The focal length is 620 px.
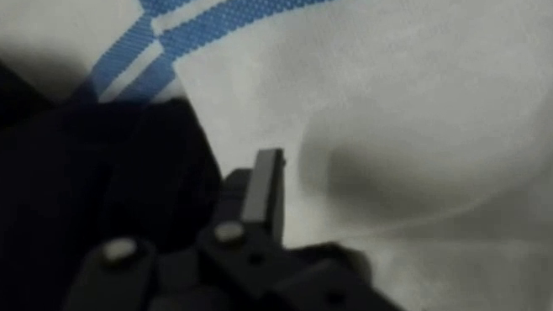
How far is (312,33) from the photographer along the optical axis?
18.0 centimetres

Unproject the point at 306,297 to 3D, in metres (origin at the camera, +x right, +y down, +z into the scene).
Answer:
(0.005, 0.021, 0.093)

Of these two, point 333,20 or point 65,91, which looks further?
point 65,91

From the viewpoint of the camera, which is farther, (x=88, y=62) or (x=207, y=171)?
(x=88, y=62)

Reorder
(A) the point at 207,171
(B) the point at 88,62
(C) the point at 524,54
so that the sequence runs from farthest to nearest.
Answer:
(B) the point at 88,62
(A) the point at 207,171
(C) the point at 524,54

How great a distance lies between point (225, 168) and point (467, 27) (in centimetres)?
8.9

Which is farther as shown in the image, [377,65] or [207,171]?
[207,171]

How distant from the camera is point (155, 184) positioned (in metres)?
0.204

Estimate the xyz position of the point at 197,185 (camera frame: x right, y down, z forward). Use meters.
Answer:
(-0.026, 0.010, 0.209)

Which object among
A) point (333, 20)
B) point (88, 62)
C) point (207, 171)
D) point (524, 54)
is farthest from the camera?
point (88, 62)

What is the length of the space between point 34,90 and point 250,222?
0.170 m

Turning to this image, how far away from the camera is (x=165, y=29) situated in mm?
203

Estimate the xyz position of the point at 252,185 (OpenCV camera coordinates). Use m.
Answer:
(-0.005, 0.006, 0.139)

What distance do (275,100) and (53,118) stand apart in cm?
9.4

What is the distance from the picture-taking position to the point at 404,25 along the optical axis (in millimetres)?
168

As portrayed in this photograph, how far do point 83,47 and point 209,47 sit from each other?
8.2cm

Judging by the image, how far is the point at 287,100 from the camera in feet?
0.612

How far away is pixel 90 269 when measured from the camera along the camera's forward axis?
10.8 centimetres

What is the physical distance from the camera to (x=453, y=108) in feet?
0.545

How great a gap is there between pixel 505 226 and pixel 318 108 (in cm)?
6.4

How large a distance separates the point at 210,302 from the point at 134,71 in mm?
144

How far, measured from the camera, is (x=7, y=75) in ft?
0.858

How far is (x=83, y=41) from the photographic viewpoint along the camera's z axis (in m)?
0.252
